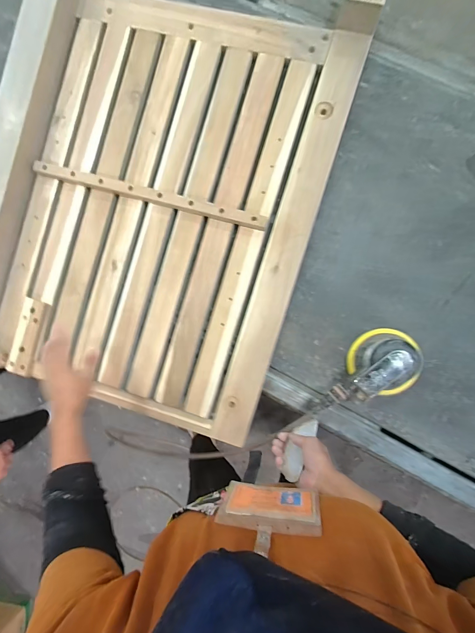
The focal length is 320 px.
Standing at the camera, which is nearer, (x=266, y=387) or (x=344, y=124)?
(x=266, y=387)

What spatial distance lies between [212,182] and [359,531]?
61.1cm

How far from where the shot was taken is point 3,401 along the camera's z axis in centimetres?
134.6

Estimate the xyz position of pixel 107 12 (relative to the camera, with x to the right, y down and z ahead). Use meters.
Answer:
(-0.271, -0.593, 0.725)

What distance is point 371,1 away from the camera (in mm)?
659

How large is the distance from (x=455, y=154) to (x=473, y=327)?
1.049ft

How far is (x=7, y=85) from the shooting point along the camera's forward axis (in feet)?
2.156

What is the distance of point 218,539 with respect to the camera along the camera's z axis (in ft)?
0.839

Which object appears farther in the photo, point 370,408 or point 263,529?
point 370,408

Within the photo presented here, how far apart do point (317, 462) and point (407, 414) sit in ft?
0.815

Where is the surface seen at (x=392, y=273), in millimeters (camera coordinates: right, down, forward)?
(280, -67, 636)

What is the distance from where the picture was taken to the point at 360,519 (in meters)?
0.293

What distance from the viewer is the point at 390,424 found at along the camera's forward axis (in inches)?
22.99

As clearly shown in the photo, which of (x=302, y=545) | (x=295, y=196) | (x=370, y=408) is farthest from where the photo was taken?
(x=295, y=196)

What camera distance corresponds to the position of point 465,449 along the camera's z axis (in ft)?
1.934

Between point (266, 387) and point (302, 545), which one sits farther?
point (266, 387)

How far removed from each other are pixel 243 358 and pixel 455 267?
415 mm

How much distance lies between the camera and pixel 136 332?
609mm

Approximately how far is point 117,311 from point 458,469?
705mm

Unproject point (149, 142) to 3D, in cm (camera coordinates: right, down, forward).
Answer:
(-18.2, -32.8, 67.5)

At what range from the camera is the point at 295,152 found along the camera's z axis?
664 millimetres

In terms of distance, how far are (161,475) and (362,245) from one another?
116.4 cm

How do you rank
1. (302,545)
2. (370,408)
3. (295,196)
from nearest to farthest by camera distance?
(302,545) → (370,408) → (295,196)
